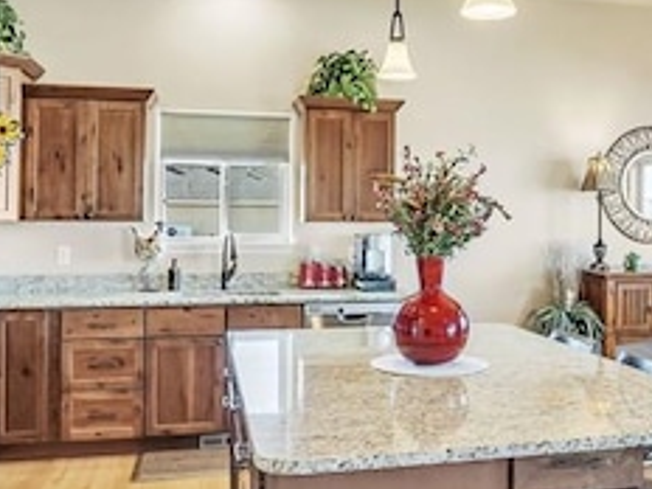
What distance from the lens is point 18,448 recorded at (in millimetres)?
4900

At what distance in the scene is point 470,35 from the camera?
5.76 metres

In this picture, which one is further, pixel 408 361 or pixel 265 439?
pixel 408 361

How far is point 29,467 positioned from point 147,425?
0.65 meters

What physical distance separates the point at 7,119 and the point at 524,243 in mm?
3539

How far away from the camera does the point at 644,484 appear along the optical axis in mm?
2332

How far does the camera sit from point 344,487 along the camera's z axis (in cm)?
194

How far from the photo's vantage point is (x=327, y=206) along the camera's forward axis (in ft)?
17.4

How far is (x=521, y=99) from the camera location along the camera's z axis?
19.2 feet

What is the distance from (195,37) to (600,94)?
9.90ft

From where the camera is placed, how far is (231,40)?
18.0ft

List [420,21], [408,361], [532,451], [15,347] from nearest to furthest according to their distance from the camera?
[532,451] < [408,361] < [15,347] < [420,21]

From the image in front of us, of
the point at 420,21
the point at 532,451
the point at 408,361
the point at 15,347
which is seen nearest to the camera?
the point at 532,451

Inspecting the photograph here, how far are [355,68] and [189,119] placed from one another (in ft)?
3.83

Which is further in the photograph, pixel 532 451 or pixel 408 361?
pixel 408 361

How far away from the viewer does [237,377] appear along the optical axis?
8.46 ft

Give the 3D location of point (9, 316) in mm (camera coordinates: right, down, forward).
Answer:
(-1746, 396, 4735)

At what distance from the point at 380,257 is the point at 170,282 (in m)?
1.38

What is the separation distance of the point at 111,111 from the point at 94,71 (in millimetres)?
396

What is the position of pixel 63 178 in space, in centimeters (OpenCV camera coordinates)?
(-157, -41, 509)

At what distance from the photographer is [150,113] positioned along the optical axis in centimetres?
535

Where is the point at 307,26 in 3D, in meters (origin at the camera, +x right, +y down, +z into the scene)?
(-0.10, -1.51, 5.55)
